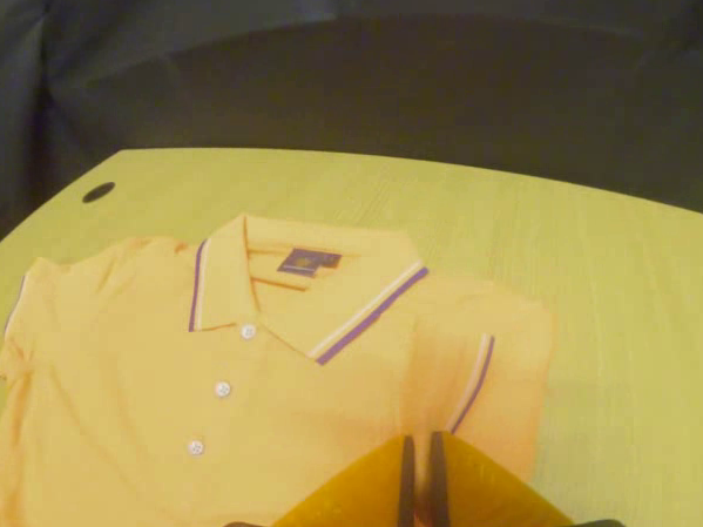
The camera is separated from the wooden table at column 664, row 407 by 15.9 cm.
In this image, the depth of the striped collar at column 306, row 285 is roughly 26.4 cm.
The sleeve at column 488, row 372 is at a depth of 19.2 cm.
